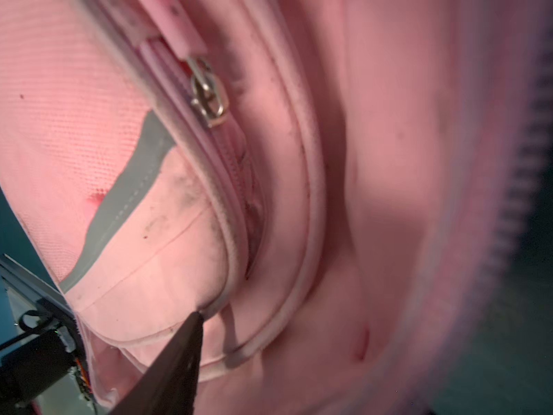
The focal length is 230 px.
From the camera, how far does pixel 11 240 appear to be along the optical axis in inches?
14.05

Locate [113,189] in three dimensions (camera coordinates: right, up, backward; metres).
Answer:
(-0.062, 0.007, -0.085)

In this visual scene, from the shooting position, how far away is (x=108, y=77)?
0.205ft

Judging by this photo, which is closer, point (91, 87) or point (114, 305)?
point (91, 87)

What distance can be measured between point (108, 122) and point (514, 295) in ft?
0.51

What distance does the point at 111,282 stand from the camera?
0.11 metres

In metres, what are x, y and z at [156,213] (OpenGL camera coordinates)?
(-0.046, -0.002, -0.085)

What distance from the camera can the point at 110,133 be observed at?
7.3cm

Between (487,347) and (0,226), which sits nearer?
(487,347)

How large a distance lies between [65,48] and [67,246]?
0.10 metres

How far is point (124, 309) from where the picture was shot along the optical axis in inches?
4.64

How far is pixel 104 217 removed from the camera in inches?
3.69

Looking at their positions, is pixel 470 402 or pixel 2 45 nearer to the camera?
pixel 2 45

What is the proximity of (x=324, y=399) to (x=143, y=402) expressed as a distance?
6.7 cm

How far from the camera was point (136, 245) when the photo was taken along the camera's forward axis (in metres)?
0.10

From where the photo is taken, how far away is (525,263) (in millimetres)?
91

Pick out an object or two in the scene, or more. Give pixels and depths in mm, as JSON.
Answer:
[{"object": "metal slider", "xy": [208, 97], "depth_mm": 61}]

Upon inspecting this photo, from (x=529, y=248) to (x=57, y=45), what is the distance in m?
0.17
